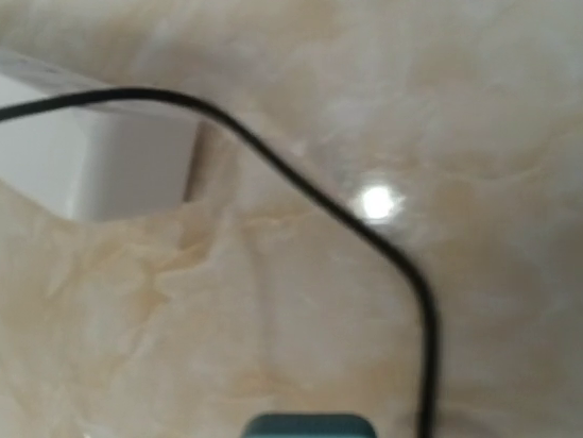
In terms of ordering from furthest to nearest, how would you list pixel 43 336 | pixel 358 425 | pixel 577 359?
pixel 43 336
pixel 577 359
pixel 358 425

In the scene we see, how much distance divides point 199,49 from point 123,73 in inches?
1.38

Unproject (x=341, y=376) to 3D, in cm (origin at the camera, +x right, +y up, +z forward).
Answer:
(1.4, -4.6, 15.4)

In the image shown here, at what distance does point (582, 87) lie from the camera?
0.445 feet

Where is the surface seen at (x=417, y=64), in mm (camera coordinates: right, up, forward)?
(38, 46, 156)

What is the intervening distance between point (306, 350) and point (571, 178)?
90mm

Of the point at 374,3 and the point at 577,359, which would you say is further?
the point at 374,3

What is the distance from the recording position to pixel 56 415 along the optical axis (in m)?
0.198

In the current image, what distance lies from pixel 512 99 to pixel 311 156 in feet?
0.202

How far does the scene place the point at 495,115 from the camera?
145 mm

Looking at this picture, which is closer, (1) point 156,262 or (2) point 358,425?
(2) point 358,425

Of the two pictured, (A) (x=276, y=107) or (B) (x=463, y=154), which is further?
(A) (x=276, y=107)

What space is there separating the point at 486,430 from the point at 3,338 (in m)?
0.194

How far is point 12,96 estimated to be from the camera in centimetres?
15.2

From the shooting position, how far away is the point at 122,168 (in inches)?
5.76

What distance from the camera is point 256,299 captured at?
168 millimetres

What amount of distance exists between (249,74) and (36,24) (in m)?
0.124

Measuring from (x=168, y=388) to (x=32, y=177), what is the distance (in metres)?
0.083

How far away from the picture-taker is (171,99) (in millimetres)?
190

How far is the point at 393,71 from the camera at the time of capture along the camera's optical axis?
0.520ft

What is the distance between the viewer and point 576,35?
138 millimetres

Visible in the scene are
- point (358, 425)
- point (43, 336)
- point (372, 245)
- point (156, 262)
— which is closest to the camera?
point (358, 425)

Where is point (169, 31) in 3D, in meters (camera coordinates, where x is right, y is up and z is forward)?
(-0.046, 0.071, 0.196)
